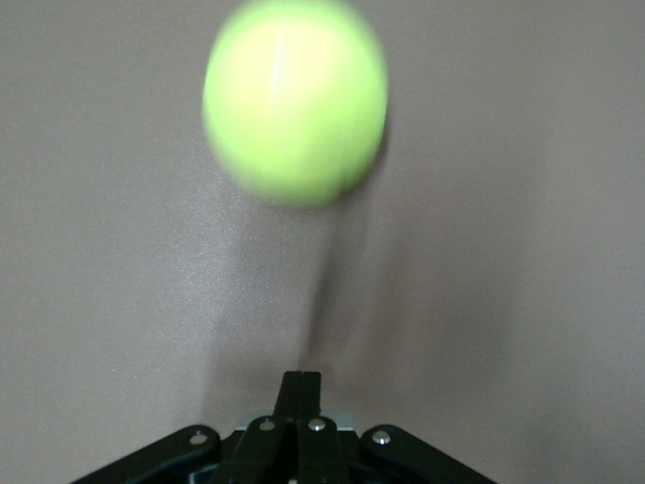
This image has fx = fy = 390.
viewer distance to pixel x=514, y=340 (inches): 7
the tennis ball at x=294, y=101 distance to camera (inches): 6
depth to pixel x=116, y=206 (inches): 7
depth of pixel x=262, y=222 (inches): 7
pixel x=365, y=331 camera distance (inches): 7
